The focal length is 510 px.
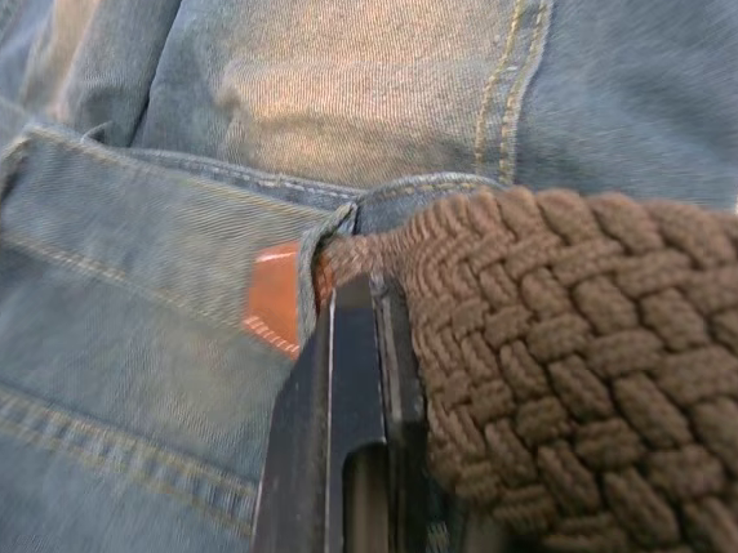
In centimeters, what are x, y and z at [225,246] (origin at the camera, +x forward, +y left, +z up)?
(13.9, 4.0, 0.8)

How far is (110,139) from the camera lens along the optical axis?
0.20 m

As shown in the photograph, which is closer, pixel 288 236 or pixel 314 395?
pixel 314 395

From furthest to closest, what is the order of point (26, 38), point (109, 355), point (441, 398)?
point (26, 38) > point (109, 355) > point (441, 398)

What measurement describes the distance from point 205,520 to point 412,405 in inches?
3.32

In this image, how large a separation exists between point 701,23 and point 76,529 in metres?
0.20

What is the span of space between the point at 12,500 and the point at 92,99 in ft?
0.50

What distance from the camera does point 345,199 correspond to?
133 millimetres

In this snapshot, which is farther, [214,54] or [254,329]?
[214,54]

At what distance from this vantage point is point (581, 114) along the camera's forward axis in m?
0.12

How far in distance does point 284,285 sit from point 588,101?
0.08 metres

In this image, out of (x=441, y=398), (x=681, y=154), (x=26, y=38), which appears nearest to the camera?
(x=441, y=398)

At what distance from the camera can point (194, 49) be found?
0.19 m

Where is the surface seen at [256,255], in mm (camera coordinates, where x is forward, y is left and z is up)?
(133, 30, 5)

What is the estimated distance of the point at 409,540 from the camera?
0.07 meters

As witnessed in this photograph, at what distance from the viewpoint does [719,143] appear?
107mm

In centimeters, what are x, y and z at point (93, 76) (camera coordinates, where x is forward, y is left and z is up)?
(20.9, 11.6, 8.4)

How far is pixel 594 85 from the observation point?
0.386 ft

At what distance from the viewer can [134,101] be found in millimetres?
205

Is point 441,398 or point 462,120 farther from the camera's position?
point 462,120

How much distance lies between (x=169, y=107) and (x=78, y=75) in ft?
0.20

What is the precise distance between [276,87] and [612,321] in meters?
0.14

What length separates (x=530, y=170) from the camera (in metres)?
0.12
